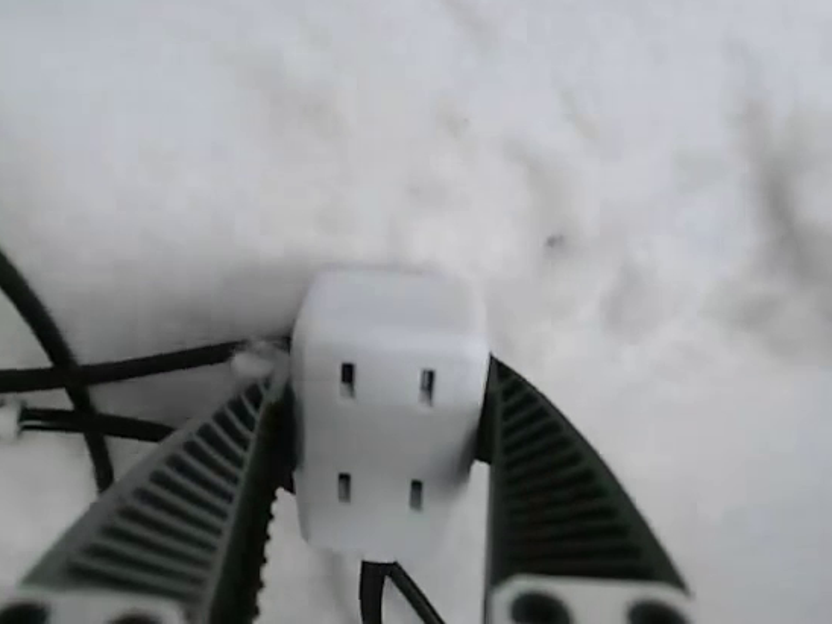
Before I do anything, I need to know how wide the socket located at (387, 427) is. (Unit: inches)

1.2

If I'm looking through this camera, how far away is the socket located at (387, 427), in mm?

117

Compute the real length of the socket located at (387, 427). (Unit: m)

0.054

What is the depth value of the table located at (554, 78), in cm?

11.9

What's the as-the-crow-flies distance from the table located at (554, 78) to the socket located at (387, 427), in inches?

2.6

